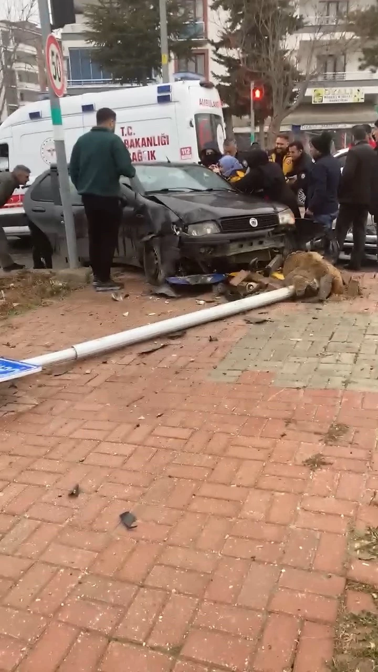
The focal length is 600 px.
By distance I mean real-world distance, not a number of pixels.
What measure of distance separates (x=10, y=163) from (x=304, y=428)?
12490mm

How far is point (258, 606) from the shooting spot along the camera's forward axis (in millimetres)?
2238

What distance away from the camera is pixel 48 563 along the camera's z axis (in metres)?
2.54

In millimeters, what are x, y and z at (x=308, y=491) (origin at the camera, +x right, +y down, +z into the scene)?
(585, 759, 2914)

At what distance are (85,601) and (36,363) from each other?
237 centimetres

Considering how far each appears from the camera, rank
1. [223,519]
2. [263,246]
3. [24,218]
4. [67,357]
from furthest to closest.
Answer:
[24,218]
[263,246]
[67,357]
[223,519]

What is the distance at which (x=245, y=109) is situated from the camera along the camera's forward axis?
36.3 metres

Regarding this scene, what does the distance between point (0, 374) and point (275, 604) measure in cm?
249

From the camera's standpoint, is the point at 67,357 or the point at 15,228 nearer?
the point at 67,357

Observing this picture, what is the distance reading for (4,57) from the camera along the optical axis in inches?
1340

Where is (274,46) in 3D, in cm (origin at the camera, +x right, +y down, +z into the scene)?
(412, -1397, 2889)

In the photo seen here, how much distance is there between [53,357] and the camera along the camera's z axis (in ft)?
15.1

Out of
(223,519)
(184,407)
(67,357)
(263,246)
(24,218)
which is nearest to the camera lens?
(223,519)

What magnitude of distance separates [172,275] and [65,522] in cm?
445

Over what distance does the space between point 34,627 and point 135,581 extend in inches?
16.4

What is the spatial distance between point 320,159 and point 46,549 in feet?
21.4

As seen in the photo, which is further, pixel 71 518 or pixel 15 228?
pixel 15 228

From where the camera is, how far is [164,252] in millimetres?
6867

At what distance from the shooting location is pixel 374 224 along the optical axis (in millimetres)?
8438

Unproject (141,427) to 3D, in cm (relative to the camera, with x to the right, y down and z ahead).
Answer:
(-29, 56, 370)

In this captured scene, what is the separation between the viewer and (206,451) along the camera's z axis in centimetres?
335

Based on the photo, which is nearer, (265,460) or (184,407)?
(265,460)

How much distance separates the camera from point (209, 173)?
8328mm
